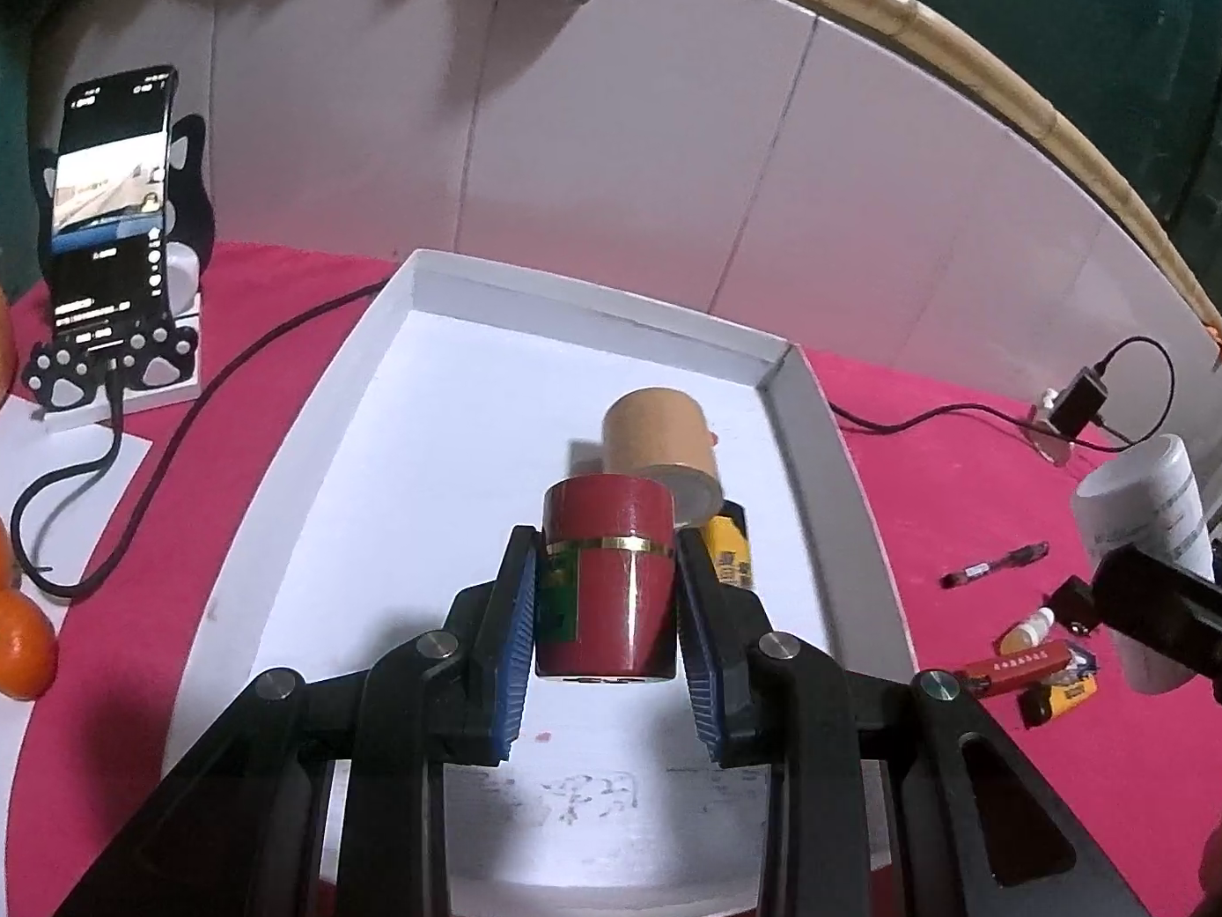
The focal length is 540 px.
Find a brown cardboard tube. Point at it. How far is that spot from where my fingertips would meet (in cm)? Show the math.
Where the fingertips would meet: pixel (600, 557), depth ≈ 13.1 cm
Brown cardboard tube: pixel (658, 442), depth ≈ 22.0 cm
Ahead = object depth − fingertip depth = 22.0 − 13.1 = 8.9 cm
Right of the fingertips ≈ 2.4 cm
Down from the fingertips ≈ -2.4 cm
Total distance = √(ahead² + right² + down²) = √(8.9² + 2.4² + (-2.4)²) = 9.5 cm
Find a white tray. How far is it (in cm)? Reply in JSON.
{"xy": [468, 403], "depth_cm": 27.6}
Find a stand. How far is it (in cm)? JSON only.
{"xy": [194, 194], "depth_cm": 22.5}
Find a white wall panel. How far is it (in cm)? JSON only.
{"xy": [698, 147], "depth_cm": 32.0}
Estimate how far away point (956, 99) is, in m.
0.290
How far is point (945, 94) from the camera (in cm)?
28.7
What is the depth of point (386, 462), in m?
0.233
